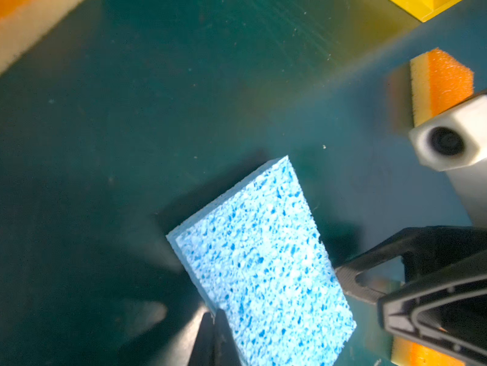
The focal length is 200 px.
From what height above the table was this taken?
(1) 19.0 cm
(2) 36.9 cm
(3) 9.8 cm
3
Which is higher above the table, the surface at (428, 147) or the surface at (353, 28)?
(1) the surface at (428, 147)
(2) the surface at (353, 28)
1
